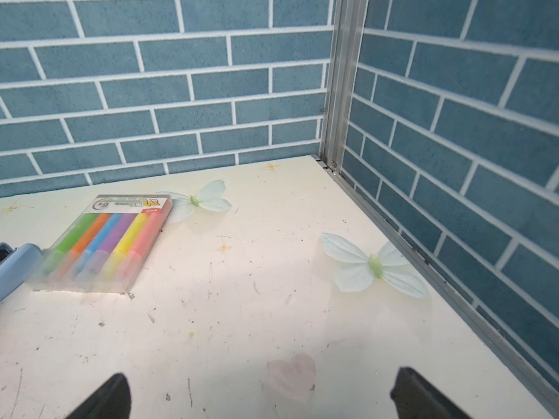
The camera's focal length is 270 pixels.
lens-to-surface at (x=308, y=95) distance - 48.8 cm
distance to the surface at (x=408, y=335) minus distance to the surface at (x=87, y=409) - 15.9 cm
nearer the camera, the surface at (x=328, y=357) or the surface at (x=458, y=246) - the surface at (x=328, y=357)
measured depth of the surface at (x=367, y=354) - 21.0 cm
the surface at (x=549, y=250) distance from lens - 23.5 cm
